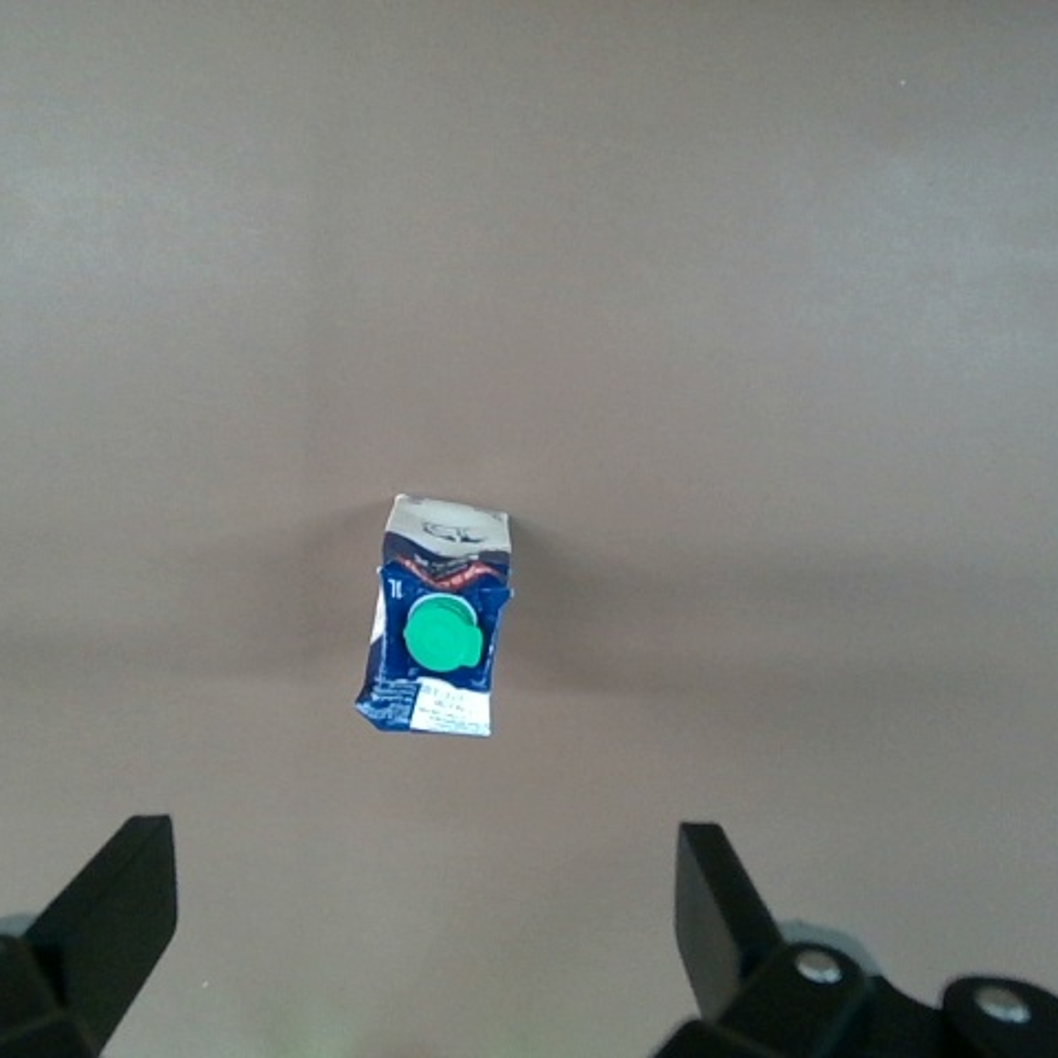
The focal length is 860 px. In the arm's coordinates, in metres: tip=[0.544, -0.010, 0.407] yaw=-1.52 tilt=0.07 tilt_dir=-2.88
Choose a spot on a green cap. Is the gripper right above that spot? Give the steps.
Green cap: at (444, 633)
Spot straight below the gripper: (457, 529)
Offset right in the picture ≈ -0.004 m
Offset up in the picture ≈ -0.024 m
Picture right, in the arm's axes = (cos(yaw), sin(yaw)) = (cos(-1.52), sin(-1.52)) = (0.051, -0.999)
Picture up, in the arm's axes = (-sin(yaw), cos(yaw)) = (0.999, 0.051)
Move = offset right × picture right + offset up × picture up = -0.004 × (0.051, -0.999) + (-0.024) × (0.999, 0.051) = (-0.024, 0.003) m
New position = tip + move = (0.544, -0.010) + (-0.024, 0.003) = (0.520, -0.007) m
Distance to move = √((-0.024)² + 0.003²) = 0.024 m
Lined up (within 0.02 m)? 0.024 ≥ 0.02, so no
